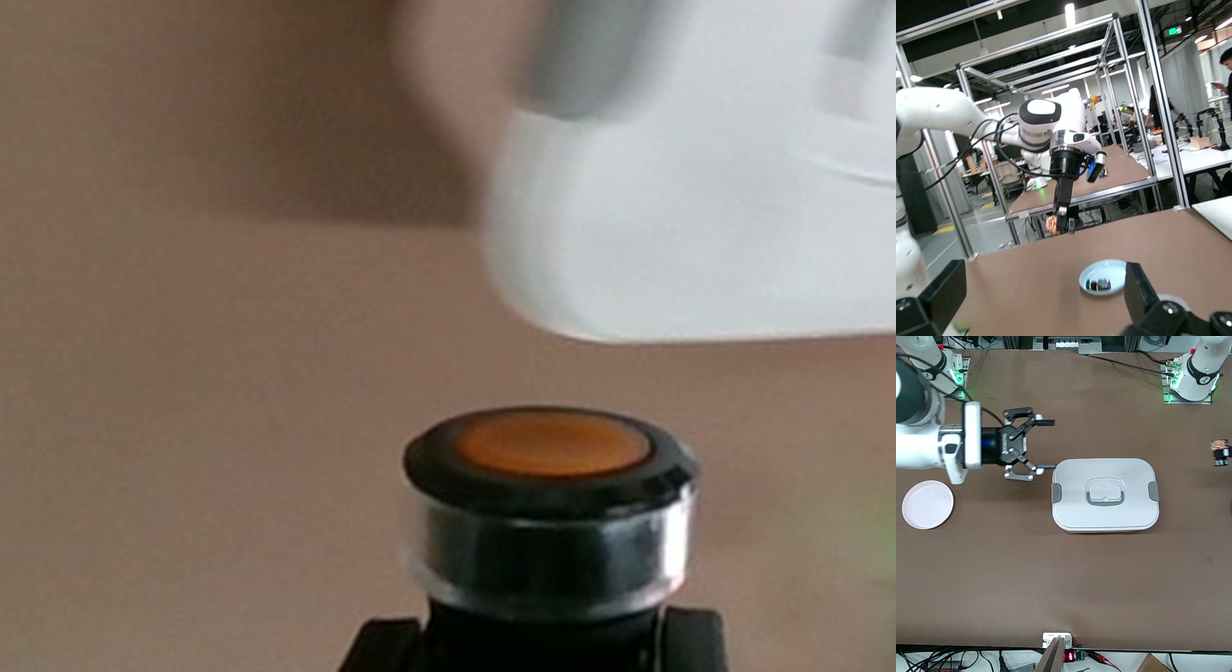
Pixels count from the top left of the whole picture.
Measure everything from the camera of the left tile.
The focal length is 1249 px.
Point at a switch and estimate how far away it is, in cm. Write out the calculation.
Position in the image: (543, 538)
Edge pixels: (412, 514), (691, 514)
Size in pixels = 691 − 412 = 279 px
Real size ≈ 3.2 cm
Depth = focal length × real size ÷ size in pixels = 1249 × 3.2 ÷ 279 = 14.3 cm
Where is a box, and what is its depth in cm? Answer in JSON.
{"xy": [865, 72], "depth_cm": 42.7}
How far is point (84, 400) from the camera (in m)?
0.51
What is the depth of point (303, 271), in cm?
53.1
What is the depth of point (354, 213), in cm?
53.1
